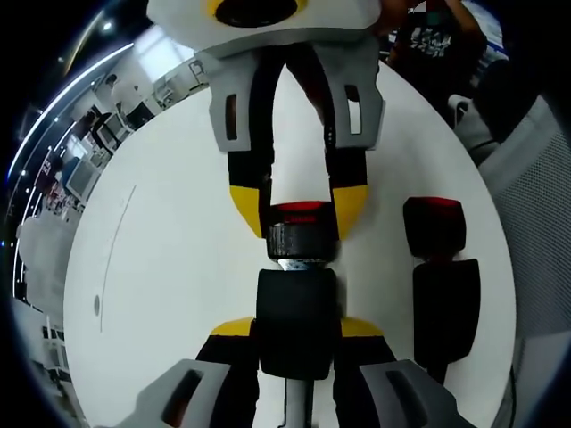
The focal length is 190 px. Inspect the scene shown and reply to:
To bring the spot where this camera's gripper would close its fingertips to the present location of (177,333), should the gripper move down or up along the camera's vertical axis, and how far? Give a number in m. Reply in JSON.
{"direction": "down", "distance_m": 0.044}

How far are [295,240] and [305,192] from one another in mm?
61

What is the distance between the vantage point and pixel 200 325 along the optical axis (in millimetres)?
136

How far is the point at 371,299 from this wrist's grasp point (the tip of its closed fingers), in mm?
54

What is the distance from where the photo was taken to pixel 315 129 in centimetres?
20.9

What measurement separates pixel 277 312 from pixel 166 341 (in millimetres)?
137

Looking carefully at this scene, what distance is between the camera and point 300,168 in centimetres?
18.5

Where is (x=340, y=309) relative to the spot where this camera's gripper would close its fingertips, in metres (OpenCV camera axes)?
(0.030, 0.001, 0.007)

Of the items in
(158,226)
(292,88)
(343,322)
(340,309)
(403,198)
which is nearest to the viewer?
(343,322)

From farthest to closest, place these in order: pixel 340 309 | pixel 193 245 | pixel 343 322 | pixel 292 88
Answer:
1. pixel 292 88
2. pixel 193 245
3. pixel 340 309
4. pixel 343 322

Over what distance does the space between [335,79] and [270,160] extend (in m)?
0.07

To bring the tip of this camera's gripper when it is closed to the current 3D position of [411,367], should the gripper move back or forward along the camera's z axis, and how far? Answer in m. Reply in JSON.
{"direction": "back", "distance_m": 0.069}

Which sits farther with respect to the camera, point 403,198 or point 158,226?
point 158,226

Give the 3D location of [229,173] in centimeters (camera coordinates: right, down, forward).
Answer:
(-4.1, -3.4, 11.5)

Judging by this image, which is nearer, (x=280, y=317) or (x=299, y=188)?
(x=280, y=317)

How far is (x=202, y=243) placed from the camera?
0.17 m

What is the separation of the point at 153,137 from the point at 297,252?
1.683 ft

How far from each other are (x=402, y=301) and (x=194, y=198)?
233mm

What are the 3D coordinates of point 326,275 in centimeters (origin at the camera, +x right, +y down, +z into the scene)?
(2.0, 3.0, 11.0)

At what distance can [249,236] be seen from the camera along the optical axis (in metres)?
0.16

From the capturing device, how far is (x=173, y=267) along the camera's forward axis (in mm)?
166

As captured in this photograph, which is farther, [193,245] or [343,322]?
[193,245]

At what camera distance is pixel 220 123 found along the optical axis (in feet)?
0.32

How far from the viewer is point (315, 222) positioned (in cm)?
12.5

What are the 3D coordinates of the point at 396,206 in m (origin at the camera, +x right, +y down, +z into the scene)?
(0.090, -0.017, 0.147)

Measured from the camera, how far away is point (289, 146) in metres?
0.20

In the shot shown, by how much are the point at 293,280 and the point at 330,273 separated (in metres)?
0.02
